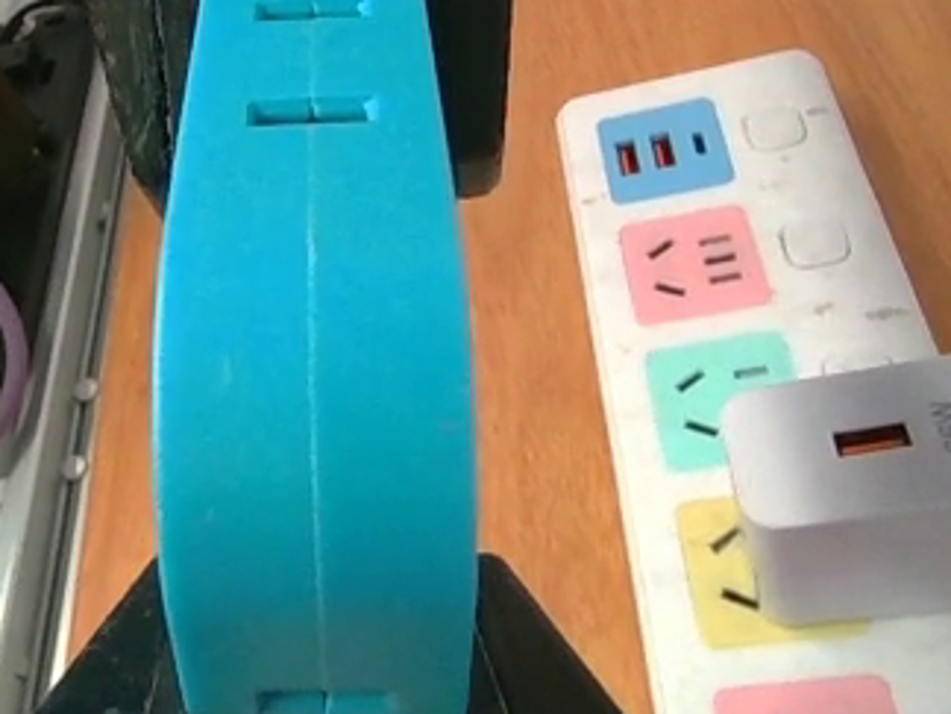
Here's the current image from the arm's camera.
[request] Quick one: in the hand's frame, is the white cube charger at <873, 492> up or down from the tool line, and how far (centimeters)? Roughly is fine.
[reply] 6 cm down
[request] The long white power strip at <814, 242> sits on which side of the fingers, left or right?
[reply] Right
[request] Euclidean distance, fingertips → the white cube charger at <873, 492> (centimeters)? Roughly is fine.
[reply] 14 cm
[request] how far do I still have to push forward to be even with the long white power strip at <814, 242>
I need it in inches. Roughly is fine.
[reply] 8 in
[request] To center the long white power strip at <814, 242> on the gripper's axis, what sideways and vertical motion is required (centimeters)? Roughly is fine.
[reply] 12 cm to the right, 7 cm down
